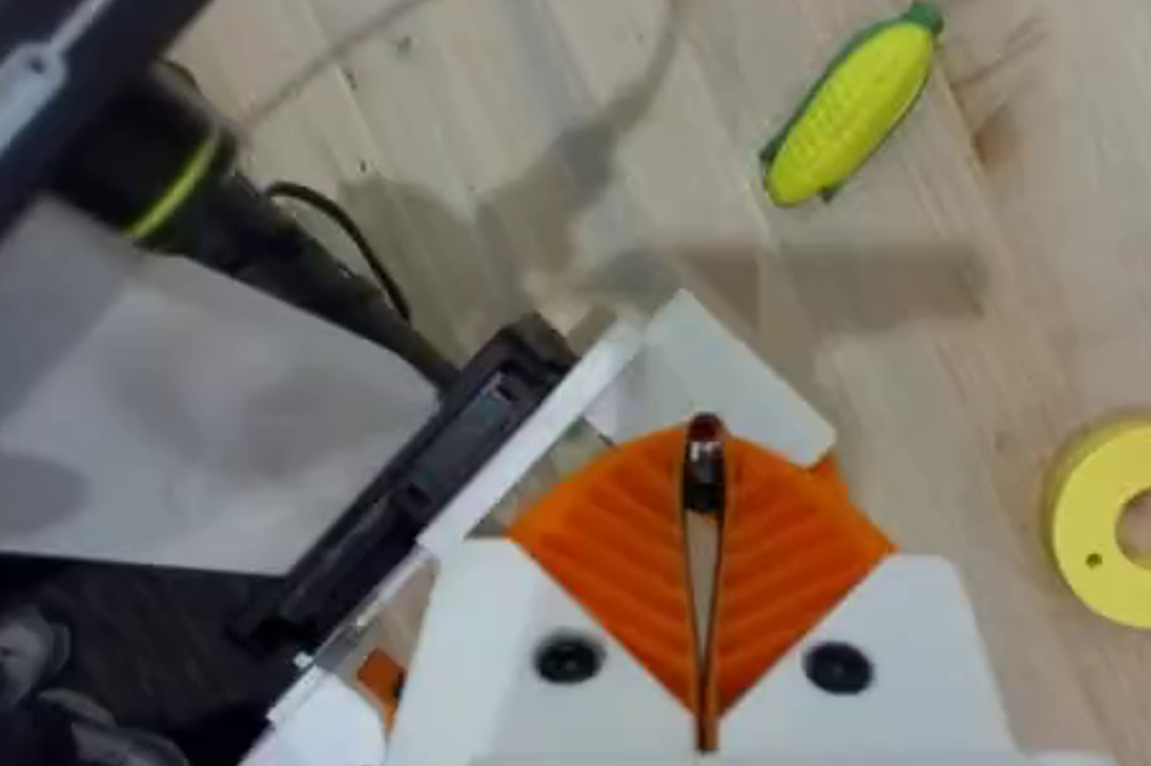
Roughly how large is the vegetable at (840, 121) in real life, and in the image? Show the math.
True span ≈ 9.5 cm
Edges: (774, 200), (937, 7)
Span in the image = sqrt((937 - 774)^2 + (200 - 7)^2) = 253 px
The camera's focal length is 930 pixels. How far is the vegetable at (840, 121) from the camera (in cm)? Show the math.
Depth = focal length * true span / span in the image = 930 * 9.5 / 253 = 34.9 cm
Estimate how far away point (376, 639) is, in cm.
26.1
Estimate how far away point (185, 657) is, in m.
1.128
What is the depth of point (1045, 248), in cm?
39.4
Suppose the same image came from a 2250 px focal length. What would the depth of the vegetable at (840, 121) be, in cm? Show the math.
Depth = focal length * true span / span in the image = 2250 * 9.5 / 253 = 84.5 cm
